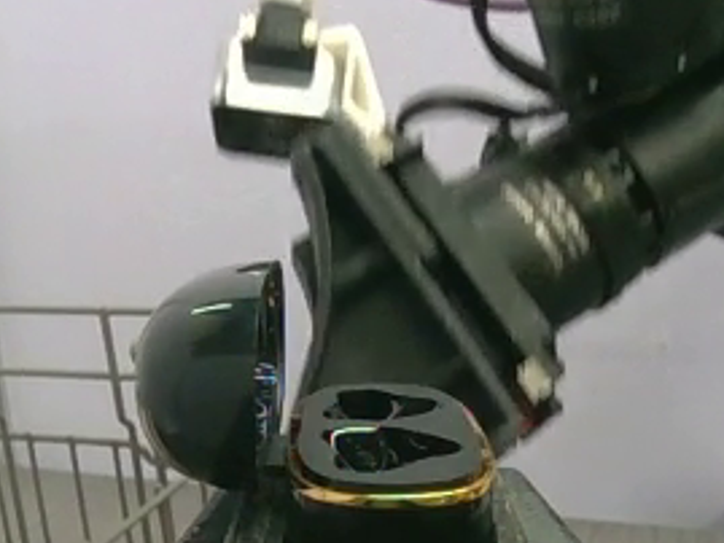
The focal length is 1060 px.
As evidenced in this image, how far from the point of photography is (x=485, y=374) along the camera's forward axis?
0.905ft

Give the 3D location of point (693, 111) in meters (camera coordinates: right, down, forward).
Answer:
(0.101, -0.048, 0.322)

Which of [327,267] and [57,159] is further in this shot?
[57,159]

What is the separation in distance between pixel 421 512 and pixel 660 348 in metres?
0.754

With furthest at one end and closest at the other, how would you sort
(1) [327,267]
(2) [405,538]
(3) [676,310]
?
(3) [676,310], (1) [327,267], (2) [405,538]

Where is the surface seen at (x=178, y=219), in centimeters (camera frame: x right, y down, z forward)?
(-16.1, -4.5, 95.4)

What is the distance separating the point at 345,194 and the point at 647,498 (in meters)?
0.649

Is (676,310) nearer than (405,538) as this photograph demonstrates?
No

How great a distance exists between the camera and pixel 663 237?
0.322 metres

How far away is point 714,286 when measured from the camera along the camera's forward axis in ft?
2.642

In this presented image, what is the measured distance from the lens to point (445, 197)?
294 mm

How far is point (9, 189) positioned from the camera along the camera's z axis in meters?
1.016

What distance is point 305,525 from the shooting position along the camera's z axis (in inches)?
4.48

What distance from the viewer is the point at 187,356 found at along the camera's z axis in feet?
0.395

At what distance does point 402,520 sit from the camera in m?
0.111

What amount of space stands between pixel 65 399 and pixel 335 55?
2.508 feet

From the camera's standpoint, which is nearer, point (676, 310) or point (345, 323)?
point (345, 323)

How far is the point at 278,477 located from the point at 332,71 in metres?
0.225

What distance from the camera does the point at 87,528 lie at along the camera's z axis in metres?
0.821

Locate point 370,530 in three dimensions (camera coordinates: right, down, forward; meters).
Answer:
(0.001, 0.028, 0.111)

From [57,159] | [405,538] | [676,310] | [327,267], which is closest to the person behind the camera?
[405,538]

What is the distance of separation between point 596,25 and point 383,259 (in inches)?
3.60
